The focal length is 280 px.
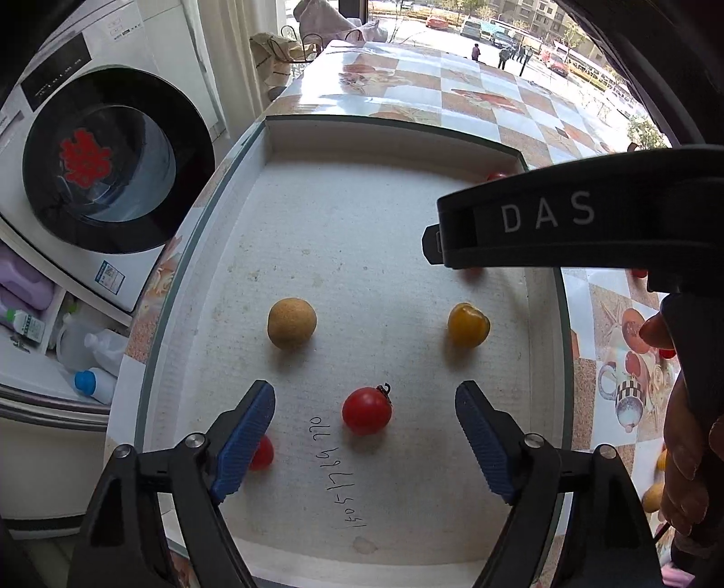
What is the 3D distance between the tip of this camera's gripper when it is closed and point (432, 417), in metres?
0.04

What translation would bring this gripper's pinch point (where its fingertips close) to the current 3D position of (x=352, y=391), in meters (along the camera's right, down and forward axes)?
(-0.006, 0.006, 0.005)

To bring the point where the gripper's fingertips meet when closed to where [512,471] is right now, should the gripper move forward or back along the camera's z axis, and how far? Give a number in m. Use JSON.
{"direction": "back", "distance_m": 0.069}

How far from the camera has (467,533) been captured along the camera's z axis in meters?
0.11

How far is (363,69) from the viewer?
0.938 feet

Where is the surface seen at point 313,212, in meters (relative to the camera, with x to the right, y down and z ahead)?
(-0.034, -0.064, 0.176)

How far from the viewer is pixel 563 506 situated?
11.1cm

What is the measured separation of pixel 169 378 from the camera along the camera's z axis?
0.390 ft

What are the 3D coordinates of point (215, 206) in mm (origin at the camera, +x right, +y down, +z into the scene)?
(-91, -63, 144)

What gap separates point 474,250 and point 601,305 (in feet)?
0.62

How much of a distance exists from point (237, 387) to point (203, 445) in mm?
70

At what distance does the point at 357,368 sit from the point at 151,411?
110mm

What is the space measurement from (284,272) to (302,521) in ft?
0.46

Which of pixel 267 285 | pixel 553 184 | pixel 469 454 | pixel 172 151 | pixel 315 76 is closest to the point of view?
pixel 553 184

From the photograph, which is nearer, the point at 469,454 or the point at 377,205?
the point at 469,454

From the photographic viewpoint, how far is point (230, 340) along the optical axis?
143 millimetres

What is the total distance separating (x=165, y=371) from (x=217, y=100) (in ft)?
4.53

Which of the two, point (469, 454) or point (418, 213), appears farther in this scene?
point (418, 213)

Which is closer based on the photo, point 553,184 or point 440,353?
point 553,184

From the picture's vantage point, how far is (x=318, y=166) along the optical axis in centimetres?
19.4

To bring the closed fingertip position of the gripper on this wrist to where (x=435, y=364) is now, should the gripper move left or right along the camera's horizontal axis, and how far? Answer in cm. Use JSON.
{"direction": "right", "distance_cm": 3.8}

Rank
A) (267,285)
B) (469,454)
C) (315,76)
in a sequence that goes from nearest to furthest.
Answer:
(469,454), (267,285), (315,76)

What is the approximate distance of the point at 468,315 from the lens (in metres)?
0.13

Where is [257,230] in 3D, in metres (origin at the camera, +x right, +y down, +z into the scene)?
(-0.071, -0.052, 0.171)

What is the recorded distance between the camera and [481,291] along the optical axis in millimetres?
159

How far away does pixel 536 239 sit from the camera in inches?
1.82

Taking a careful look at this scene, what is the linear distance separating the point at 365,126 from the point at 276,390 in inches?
7.61
